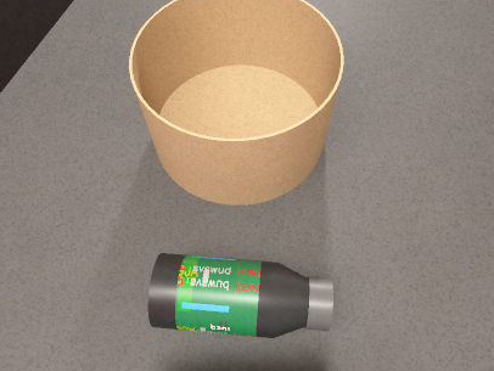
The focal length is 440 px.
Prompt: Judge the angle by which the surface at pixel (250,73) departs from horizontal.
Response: Around 0°

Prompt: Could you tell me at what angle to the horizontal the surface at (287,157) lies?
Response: Around 89°

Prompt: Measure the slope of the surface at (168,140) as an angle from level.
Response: Around 89°

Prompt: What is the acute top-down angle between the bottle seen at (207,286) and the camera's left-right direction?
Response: Around 5°

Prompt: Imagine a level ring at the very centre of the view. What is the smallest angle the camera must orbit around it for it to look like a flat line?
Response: Around 60°

